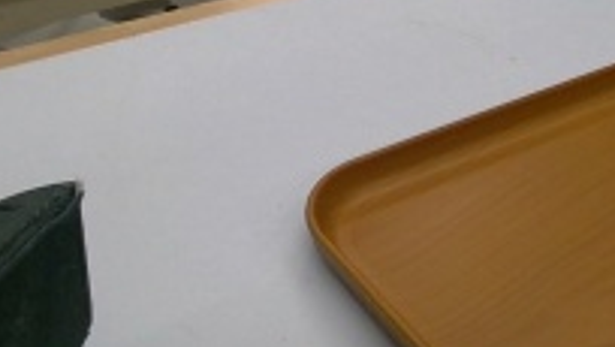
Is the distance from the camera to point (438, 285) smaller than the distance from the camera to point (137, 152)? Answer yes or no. yes
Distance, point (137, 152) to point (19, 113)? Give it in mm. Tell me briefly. Estimated: 86 millimetres.
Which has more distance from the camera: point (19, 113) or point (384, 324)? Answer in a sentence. It would be point (19, 113).
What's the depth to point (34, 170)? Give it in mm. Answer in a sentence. I'd estimate 284 millimetres.
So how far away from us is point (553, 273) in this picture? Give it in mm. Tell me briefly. Close to 201 millimetres.
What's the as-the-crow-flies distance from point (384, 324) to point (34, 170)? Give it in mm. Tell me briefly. Looks like 177 millimetres.
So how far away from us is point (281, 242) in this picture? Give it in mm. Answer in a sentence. That's 228 millimetres.
